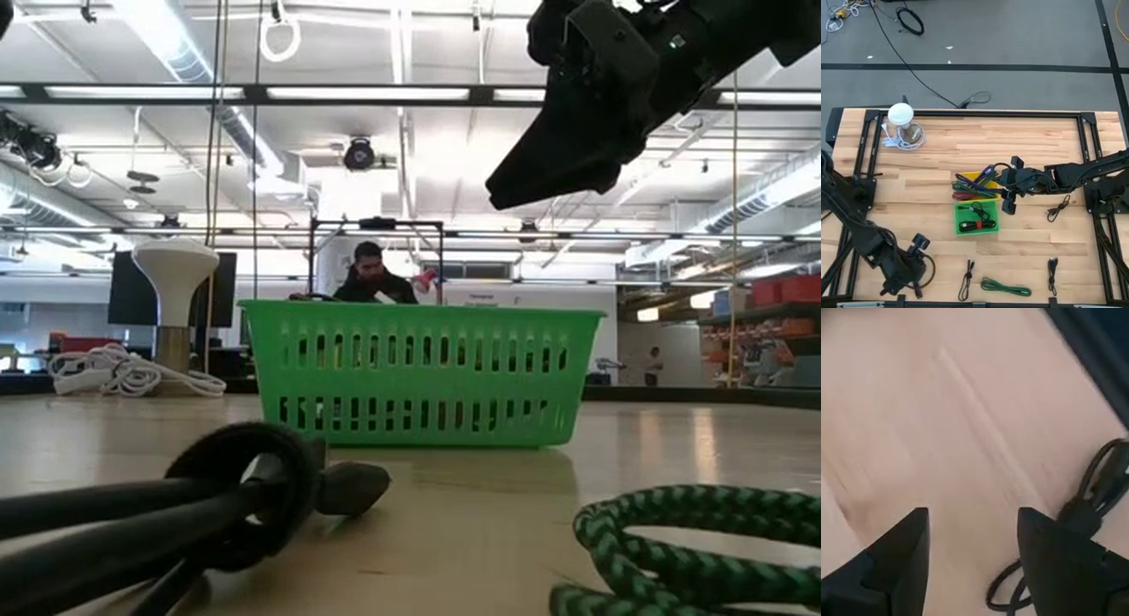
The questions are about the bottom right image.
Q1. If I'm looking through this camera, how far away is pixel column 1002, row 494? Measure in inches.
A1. roughly 7.4 inches

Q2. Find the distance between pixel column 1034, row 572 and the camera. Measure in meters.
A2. roughly 0.093 meters

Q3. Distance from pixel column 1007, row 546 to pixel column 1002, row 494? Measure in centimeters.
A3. roughly 2.8 centimeters

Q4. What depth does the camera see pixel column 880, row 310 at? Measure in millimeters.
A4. roughly 199 millimeters

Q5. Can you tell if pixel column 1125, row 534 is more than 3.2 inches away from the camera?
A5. yep

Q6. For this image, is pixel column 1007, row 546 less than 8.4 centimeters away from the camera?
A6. nope

